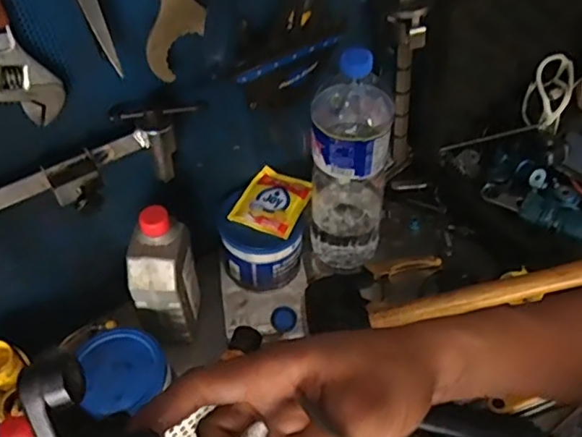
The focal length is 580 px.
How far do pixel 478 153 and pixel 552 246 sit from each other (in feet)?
0.550

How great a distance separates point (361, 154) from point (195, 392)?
0.357 meters

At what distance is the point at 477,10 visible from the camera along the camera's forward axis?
0.652m

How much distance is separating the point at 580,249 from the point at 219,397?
0.553 metres

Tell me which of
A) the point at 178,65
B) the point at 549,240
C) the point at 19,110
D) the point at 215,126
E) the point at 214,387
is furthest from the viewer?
the point at 549,240

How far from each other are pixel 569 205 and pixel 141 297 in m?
0.528

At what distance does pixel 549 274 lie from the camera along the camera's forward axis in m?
0.640

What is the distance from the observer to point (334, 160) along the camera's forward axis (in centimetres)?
60.4

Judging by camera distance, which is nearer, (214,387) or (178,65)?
(214,387)

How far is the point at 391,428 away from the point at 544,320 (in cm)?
13.3

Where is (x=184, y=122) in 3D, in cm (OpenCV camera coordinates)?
(-10.9, -9.8, 59.0)

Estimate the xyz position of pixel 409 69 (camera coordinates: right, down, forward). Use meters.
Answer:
(0.145, -0.181, 0.705)

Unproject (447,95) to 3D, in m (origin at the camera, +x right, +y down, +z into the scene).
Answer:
(0.205, -0.161, 0.757)

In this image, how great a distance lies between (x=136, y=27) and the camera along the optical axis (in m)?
0.513

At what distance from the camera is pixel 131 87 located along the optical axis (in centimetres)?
53.9

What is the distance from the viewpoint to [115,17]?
0.505m

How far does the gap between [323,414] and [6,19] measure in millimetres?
378

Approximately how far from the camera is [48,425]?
0.748ft

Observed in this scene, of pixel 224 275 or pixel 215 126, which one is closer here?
pixel 215 126

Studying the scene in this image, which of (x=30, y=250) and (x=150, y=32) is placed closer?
(x=150, y=32)

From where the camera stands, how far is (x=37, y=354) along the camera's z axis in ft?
2.163

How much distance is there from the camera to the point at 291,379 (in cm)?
28.9

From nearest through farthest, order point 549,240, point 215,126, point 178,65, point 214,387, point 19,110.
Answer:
point 214,387 < point 19,110 < point 178,65 < point 215,126 < point 549,240
